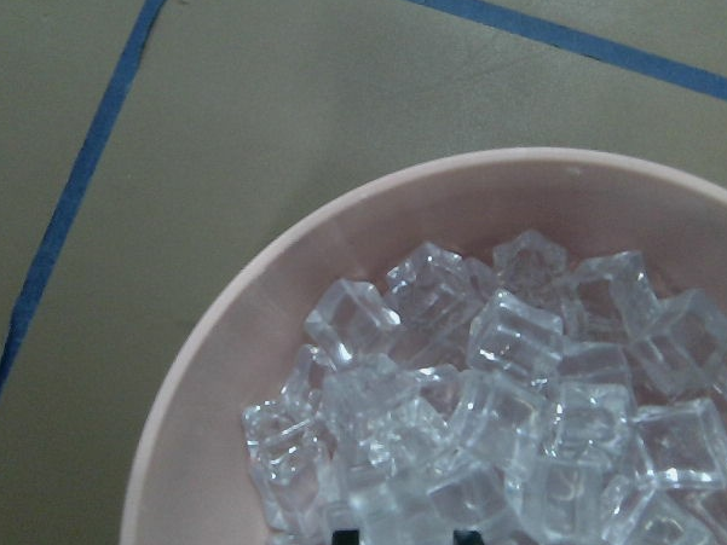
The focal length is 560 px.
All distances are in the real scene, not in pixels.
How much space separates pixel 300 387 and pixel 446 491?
5.8 cm

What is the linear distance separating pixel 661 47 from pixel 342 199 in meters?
0.187

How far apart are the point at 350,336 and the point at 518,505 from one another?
0.071m

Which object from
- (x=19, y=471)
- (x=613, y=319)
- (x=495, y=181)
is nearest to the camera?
(x=495, y=181)

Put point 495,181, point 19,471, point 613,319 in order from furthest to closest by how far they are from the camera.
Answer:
1. point 19,471
2. point 613,319
3. point 495,181

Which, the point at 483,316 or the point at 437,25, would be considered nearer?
the point at 483,316

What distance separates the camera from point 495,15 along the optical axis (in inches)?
9.65

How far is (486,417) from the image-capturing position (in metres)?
0.174

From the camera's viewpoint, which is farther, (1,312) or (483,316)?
(1,312)

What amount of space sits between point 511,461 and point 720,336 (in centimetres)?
7.6

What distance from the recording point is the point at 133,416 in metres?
0.233

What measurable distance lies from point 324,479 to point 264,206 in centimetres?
11.6

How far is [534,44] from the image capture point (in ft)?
0.798

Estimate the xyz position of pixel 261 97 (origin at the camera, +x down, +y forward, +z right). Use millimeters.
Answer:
(-77, 244, -45)

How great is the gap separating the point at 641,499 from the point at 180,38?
0.252 m

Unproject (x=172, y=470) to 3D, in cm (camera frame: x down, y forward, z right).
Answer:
(5.1, 14.5, -5.0)

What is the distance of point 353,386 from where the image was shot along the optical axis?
0.592 feet

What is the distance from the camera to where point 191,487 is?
0.157 metres

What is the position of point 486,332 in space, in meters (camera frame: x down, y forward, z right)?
(0.020, 0.182, 0.040)

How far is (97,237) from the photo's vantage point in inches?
9.45

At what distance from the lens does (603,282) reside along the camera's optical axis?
0.178 metres

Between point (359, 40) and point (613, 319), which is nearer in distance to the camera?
point (613, 319)

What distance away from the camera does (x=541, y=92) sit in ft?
0.791
